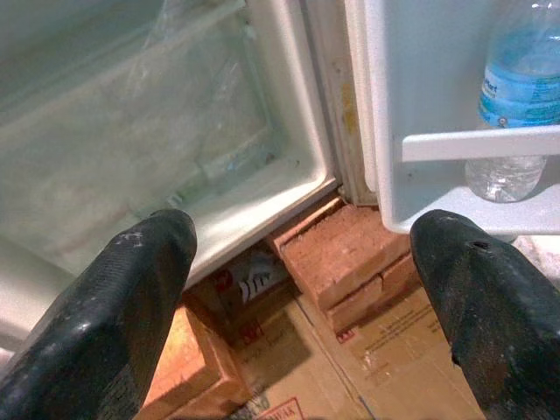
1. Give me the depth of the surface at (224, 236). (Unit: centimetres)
Roughly 47.5cm from the viewpoint.
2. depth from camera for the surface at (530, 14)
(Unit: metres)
I'd estimate 0.235m.
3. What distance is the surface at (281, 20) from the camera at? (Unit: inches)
Around 13.3in.
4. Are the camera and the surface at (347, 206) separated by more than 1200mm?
no
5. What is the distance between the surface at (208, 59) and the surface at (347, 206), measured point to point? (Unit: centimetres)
It comes to 26.6cm.
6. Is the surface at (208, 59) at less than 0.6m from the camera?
yes
